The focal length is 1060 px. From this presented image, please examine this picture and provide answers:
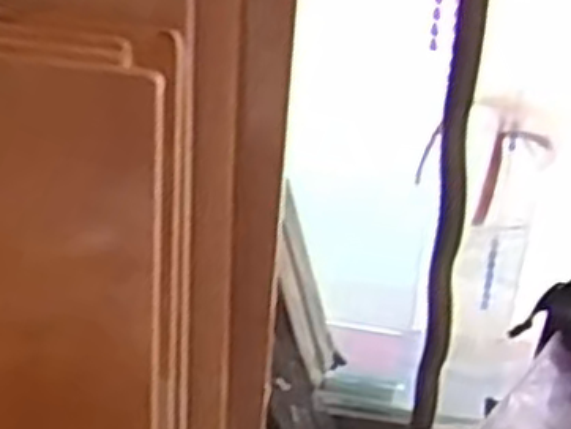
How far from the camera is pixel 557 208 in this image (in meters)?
0.952

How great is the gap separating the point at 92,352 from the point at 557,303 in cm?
45.7

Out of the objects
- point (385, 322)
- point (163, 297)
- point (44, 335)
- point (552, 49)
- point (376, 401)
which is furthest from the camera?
point (385, 322)

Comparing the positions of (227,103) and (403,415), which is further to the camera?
(403,415)

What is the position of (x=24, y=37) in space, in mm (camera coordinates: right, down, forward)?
(-164, -112, 688)

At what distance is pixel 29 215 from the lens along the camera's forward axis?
2.996 feet

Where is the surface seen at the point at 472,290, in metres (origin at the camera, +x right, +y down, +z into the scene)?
(0.178, 0.073, 0.995)

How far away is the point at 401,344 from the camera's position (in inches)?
49.82

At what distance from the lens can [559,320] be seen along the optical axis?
82.5 centimetres

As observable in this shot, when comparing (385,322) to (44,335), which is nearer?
(44,335)

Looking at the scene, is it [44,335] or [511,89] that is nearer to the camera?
[511,89]

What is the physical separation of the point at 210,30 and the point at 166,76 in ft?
0.348

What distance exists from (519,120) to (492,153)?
0.038 meters

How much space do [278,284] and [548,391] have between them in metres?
0.335

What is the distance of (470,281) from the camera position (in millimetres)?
990

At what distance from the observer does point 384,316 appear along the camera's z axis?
1.404 meters

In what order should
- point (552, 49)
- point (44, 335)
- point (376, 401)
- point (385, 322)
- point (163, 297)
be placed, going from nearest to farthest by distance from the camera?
point (163, 297) < point (552, 49) < point (44, 335) < point (376, 401) < point (385, 322)

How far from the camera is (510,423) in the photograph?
2.395ft

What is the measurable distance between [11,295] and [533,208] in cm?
47.1

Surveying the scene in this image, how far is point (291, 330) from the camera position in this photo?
1.043 meters

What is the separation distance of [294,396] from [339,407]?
0.330ft

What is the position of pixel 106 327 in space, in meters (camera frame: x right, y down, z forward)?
(-0.170, 0.107, 1.026)

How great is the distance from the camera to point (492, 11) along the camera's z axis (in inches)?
31.65
